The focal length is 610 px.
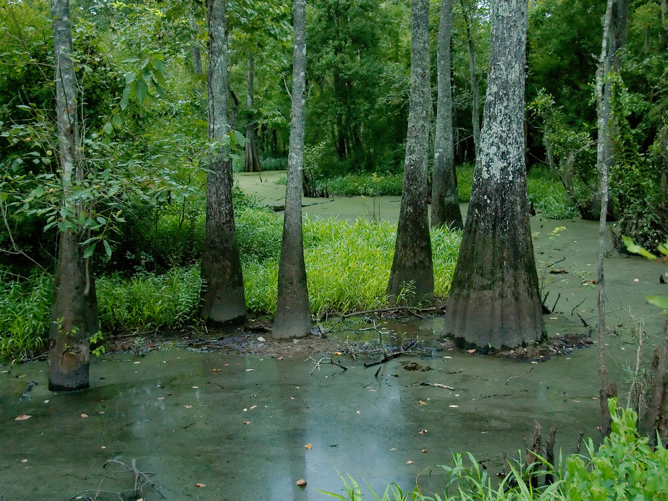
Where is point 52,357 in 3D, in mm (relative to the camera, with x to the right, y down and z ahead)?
(-2598, 990, 5627)

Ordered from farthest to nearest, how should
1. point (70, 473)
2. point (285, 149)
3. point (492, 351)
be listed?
point (285, 149), point (492, 351), point (70, 473)

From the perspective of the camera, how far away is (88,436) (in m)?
4.77

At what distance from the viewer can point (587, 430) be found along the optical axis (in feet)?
15.5

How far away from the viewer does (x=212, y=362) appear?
6.62 metres

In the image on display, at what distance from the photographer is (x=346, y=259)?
966 cm

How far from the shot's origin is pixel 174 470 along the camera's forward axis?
4.23 meters

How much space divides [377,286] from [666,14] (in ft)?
39.1

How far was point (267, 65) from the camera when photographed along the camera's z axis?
1473 cm

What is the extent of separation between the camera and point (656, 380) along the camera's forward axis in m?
4.08

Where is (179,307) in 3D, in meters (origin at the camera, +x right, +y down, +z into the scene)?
(-1.94, 0.72, 7.67)

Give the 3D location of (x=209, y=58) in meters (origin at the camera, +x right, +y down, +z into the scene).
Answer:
(-1.49, -2.30, 7.30)

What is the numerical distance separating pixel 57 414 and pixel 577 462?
4262 millimetres

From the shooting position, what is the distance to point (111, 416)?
204 inches

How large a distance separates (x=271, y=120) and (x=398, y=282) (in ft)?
17.5

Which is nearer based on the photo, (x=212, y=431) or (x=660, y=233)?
(x=212, y=431)

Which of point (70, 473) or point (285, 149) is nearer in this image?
point (70, 473)

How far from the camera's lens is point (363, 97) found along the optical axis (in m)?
26.0

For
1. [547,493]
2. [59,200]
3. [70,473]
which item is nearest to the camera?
[547,493]

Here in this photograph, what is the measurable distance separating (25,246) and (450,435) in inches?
240

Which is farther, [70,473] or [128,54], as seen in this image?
[128,54]

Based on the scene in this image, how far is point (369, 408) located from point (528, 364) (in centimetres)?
197

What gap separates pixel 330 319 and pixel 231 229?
177 cm
